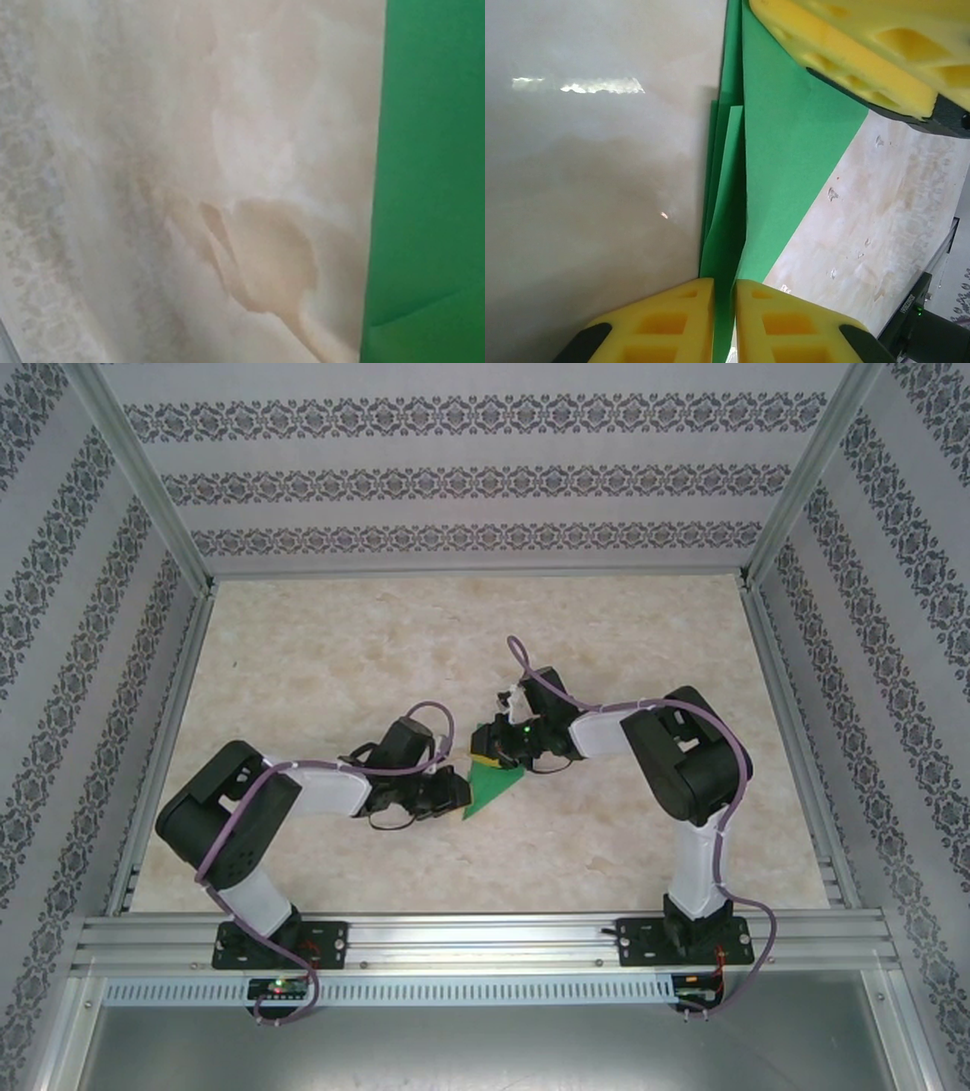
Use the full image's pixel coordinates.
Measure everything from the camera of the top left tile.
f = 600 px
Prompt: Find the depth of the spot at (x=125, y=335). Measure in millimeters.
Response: 210 mm

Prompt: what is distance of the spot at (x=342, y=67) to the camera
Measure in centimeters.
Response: 7.9 cm

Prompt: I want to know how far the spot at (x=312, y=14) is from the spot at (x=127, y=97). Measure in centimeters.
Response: 7.8 cm

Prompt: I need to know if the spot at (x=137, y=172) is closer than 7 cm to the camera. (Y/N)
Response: N

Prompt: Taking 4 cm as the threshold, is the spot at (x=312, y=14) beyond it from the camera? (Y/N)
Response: Y

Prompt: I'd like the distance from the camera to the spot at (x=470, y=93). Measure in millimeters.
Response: 61 mm

